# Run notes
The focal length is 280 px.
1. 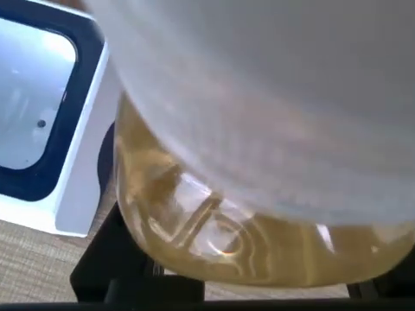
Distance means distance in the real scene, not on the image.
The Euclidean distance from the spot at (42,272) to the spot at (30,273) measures 0.3 inches.
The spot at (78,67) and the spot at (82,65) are 0.1 inches apart.
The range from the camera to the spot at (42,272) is 6.9 inches.
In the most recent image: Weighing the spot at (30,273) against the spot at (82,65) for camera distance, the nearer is the spot at (82,65).
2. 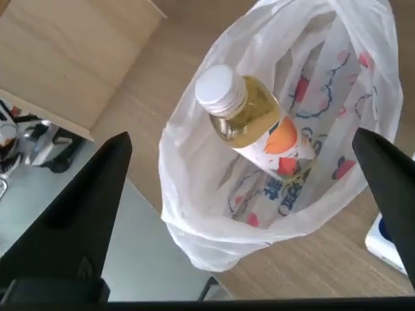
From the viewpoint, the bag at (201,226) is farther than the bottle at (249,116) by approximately 2.0 inches.
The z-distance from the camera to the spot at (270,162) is 11.4 inches.
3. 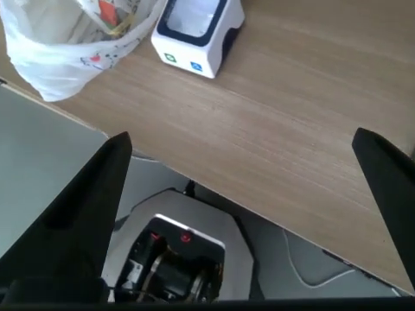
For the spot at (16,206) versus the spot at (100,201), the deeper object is the spot at (16,206).
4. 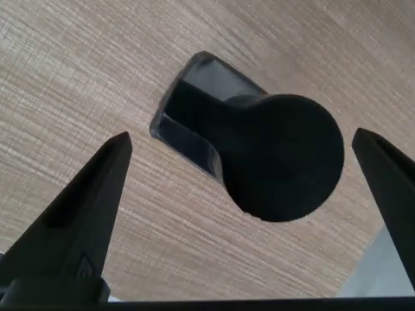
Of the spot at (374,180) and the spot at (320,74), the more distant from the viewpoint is the spot at (320,74).
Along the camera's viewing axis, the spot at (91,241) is 3.2 inches out.
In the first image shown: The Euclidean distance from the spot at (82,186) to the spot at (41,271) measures 2.9 inches.
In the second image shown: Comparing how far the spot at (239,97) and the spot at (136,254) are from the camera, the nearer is the spot at (239,97).
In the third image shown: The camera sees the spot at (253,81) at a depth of 15.8 inches.
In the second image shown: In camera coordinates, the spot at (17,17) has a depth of 20.3 inches.
